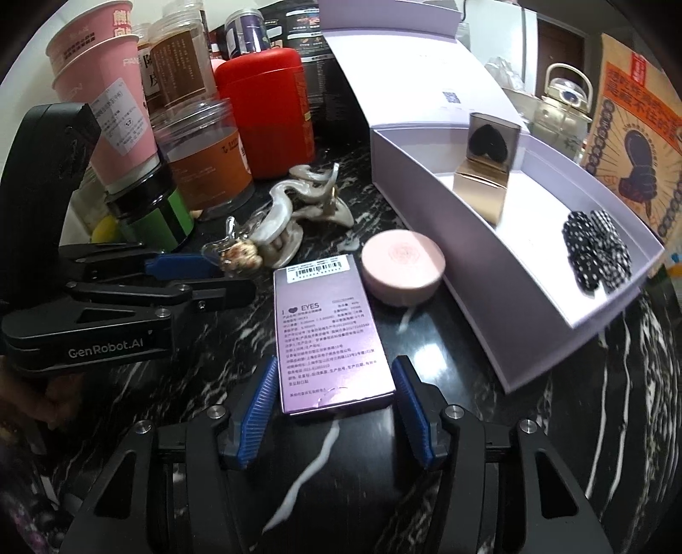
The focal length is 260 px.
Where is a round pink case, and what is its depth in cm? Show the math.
Position in the image: (403, 266)
Edges: (360, 256), (440, 280)
Apparent size = √((440 - 360)² + (280 - 256)²) = 84 px
Physical size ≈ 4.8 cm
Depth = focal length · physical size / apparent size = 260 · 4.8 / 84 = 14.9 cm
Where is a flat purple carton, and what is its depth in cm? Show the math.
Position in the image: (328, 333)
Edges: (277, 346), (374, 324)
Apparent size = √((374 - 277)² + (346 - 324)²) = 99 px
Physical size ≈ 4.9 cm
Depth = focal length · physical size / apparent size = 260 · 4.9 / 99 = 12.9 cm
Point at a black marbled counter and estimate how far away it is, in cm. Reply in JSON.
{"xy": [490, 404], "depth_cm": 10.6}
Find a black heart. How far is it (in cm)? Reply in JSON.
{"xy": [488, 144], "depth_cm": 16.3}
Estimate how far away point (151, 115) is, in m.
0.174
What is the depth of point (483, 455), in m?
0.055
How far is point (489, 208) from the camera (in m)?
0.176
